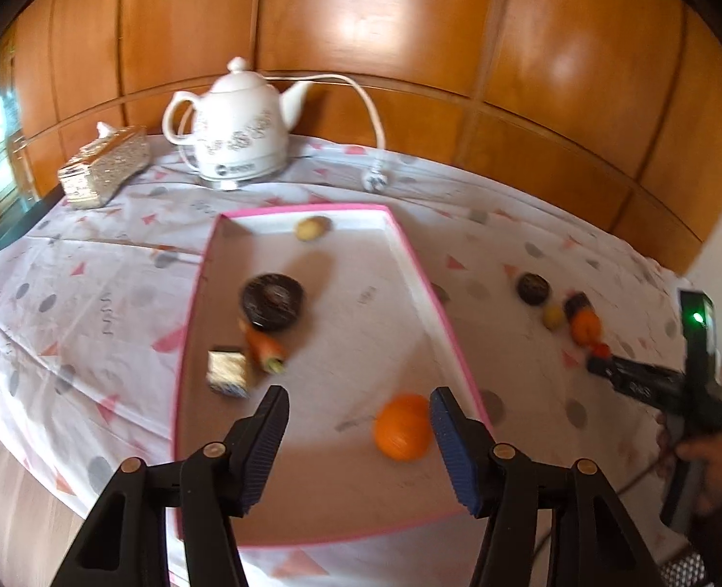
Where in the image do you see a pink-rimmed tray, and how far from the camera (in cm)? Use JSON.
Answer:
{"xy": [408, 254], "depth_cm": 27.4}

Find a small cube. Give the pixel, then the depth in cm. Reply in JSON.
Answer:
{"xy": [227, 370], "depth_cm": 16.7}

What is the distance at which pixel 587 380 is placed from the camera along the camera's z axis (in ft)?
0.78

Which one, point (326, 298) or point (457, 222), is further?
point (457, 222)

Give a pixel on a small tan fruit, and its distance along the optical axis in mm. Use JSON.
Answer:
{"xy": [313, 227], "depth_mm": 297}

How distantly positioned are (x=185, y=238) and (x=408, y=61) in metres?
0.42

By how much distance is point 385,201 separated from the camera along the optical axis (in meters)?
0.37

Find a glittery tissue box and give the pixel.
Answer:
(103,166)

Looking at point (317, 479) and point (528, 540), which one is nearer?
point (528, 540)

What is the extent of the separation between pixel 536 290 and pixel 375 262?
18.4 cm

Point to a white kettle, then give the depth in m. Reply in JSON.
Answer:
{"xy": [242, 125], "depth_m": 0.334}

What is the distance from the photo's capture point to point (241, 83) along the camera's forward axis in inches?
12.48

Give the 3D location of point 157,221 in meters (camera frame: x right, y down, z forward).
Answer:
(-0.271, -0.102, 0.325)

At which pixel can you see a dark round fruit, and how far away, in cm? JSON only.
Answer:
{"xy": [273, 302], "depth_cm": 21.2}

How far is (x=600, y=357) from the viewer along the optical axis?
0.760 feet

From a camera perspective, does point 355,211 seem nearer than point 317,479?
No

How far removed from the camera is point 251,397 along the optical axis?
0.606ft

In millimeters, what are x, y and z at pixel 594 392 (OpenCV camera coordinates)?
(244, 97, 227)

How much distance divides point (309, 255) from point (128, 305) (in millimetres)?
193

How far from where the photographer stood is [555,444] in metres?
0.18

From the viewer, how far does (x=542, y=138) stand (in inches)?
16.04

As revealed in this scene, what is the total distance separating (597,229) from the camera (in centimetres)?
47.4

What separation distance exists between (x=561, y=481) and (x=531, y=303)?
0.925 feet
